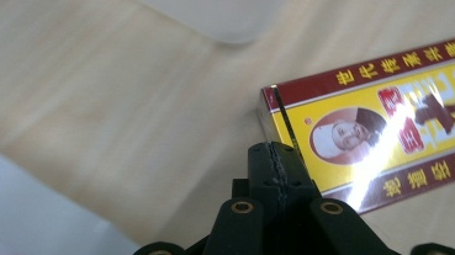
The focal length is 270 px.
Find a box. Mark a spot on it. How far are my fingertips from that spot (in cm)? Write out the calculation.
Where the fingertips would meet: pixel (269, 165), depth ≈ 11.4 cm
Box: pixel (392, 121), depth ≈ 13.6 cm
Ahead = object depth - fingertip depth = 13.6 - 11.4 = 2.2 cm
Right of the fingertips ≈ 6.5 cm
Down from the fingertips ≈ -2.1 cm
Total distance = √(ahead² + right² + down²) = √(2.2² + 6.5² + (-2.1)²) = 7.2 cm
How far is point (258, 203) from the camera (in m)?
0.074
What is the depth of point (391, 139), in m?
0.133
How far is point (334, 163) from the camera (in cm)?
12.9
